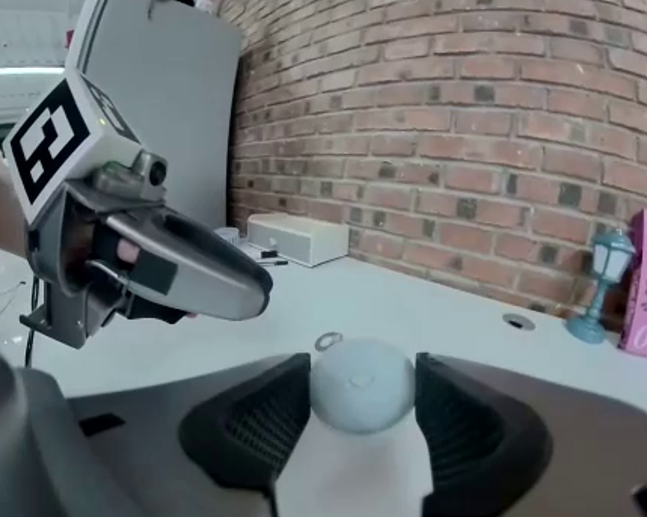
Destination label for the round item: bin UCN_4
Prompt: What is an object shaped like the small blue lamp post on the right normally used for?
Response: Giving light or decoration

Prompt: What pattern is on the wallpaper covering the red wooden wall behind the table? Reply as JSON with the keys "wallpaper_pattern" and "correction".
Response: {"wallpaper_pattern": null, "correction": "The wall is not red wood with wallpaper; it has a brick surface."}

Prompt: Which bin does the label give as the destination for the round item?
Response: Bin UCN_4

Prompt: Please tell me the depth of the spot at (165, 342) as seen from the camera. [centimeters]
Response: 25

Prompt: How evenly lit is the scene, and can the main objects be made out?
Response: The scene is brightly and fairly evenly lit, and the main objects can be made out.

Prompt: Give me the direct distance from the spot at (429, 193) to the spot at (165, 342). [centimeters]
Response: 51

